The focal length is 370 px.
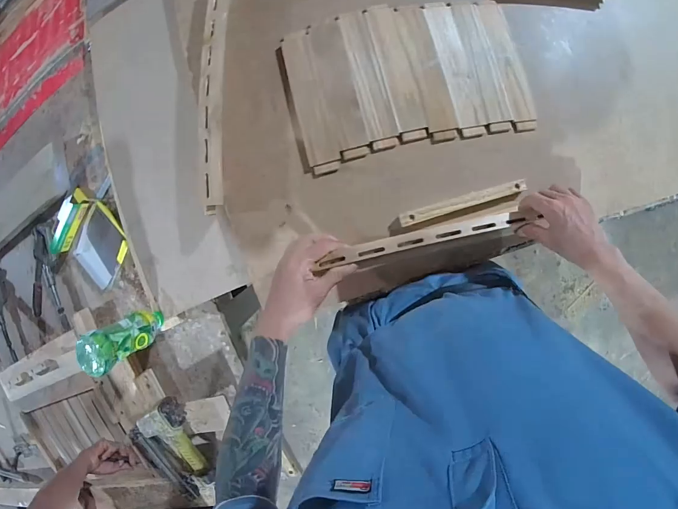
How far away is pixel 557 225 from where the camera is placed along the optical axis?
1.337 feet

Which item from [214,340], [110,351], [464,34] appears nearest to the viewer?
[110,351]

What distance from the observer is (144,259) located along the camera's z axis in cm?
62.2

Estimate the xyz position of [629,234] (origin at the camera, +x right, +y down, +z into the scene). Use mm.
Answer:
(1345, -138, 1351)

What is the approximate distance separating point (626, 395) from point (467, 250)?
320mm

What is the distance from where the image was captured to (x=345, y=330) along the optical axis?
591mm

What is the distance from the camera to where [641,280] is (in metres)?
0.33

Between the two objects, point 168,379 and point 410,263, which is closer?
point 410,263

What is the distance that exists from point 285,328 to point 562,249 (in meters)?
0.35

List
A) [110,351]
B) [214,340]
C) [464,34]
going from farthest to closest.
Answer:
[214,340]
[464,34]
[110,351]

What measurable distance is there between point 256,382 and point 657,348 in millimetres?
458

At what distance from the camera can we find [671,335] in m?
0.28

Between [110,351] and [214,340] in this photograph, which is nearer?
[110,351]

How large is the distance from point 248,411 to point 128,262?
1.513 ft

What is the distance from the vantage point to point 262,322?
0.44 meters

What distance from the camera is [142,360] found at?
2.250 feet

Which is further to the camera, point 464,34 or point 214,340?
point 214,340

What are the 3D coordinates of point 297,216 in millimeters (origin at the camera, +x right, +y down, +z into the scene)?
(-64, -57, 559)

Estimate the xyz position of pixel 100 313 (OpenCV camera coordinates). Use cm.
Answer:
(-55.3, 11.3, 71.6)

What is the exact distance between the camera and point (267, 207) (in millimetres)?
556

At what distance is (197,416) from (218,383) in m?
0.08

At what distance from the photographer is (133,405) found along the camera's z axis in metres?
0.67

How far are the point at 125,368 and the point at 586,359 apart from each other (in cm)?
78.8
